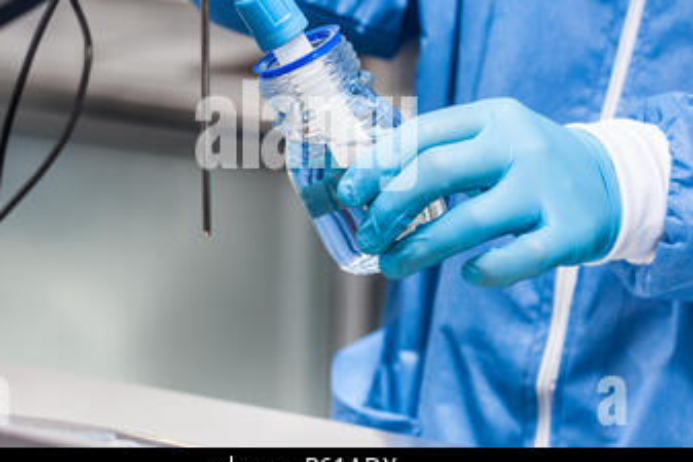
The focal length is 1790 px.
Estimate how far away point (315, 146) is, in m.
1.014
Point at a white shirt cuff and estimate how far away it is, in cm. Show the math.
Pixel: (636, 185)
Edge pixels: (630, 120), (644, 263)
Apparent span = √((644 - 630)² + (263 - 120)²) = 144 px
Actual span ≈ 8.7 cm
Depth = focal length · actual span / apparent span = 1790 · 8.7 / 144 = 108.1 cm
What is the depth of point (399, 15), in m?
1.304
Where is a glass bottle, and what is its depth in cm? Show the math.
Pixel: (330, 136)
Edge pixels: (307, 33), (360, 274)
Apparent span = √((360 - 307)² + (274 - 33)²) = 247 px
Actual span ≈ 13.9 cm
Depth = focal length · actual span / apparent span = 1790 · 13.9 / 247 = 100.7 cm
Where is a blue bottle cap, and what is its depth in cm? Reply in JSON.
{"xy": [272, 15], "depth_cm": 97.8}
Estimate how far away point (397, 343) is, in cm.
132.7
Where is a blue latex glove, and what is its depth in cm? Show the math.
Pixel: (496, 185)
Edge pixels: (340, 189), (619, 196)
Apparent span = √((619 - 340)² + (196 - 189)²) = 279 px
Actual span ≈ 16.2 cm
Depth = focal length · actual span / apparent span = 1790 · 16.2 / 279 = 103.9 cm
